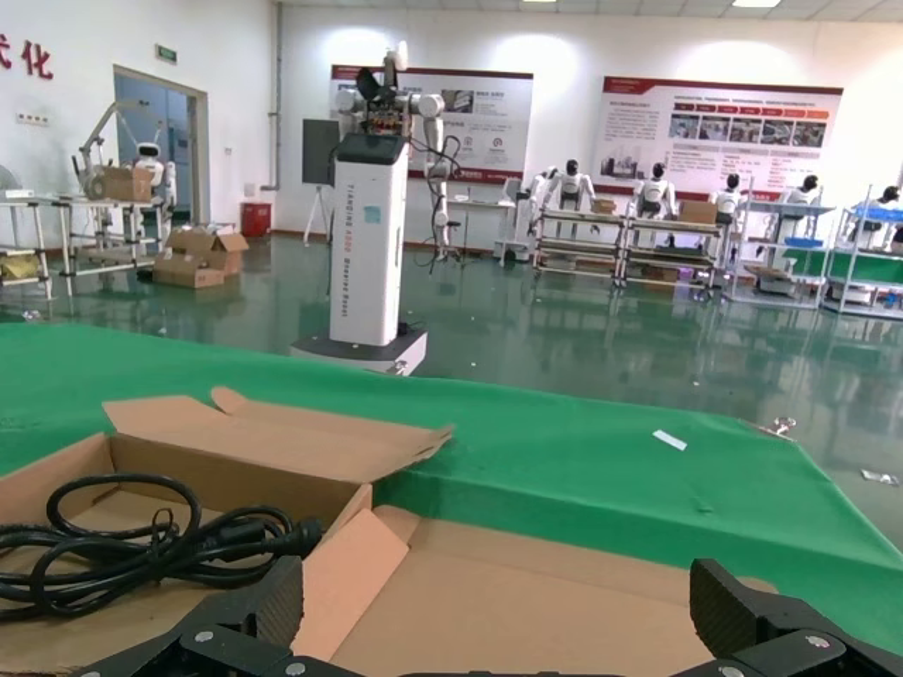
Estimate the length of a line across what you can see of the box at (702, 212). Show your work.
Actual span ≈ 35.4 cm
Endpoints: (680, 210), (716, 214)
Span in the image = √((716 - 680)² + (214 - 210)²) = 36 px
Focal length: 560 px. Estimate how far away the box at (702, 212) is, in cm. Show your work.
Distance = focal length · actual span / span in the image = 560 · 35.4 / 36 = 550.7 cm
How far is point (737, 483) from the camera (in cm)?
57.2
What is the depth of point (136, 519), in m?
0.458
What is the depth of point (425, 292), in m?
4.952
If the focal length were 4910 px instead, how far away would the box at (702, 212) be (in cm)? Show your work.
Distance = focal length · actual span / span in the image = 4910 · 35.4 / 36 = 4828.2 cm
